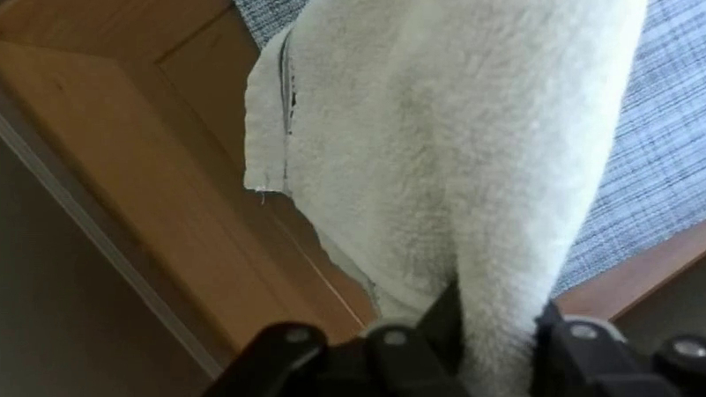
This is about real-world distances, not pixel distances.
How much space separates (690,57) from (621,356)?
0.403 m

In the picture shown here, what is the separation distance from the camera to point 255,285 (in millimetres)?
459

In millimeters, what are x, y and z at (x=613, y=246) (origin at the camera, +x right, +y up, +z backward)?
(190, -36, -466)

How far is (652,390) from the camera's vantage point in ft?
0.324

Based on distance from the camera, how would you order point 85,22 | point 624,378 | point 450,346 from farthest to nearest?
point 85,22, point 450,346, point 624,378

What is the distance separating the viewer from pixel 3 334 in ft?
2.092

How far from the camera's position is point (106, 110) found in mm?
435

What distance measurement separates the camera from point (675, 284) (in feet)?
1.660

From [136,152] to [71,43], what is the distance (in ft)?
0.259

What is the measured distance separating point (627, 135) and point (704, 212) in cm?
8.4

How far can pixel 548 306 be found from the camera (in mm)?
139

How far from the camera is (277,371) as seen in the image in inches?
4.41

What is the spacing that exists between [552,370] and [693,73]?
15.88 inches

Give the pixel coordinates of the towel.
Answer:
(456, 109)

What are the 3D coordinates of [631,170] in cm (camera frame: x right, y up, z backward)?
(20.0, 2.0, -46.0)

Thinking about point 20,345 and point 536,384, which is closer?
point 536,384

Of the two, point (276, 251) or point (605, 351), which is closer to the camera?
point (605, 351)

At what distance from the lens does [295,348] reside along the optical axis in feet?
0.391
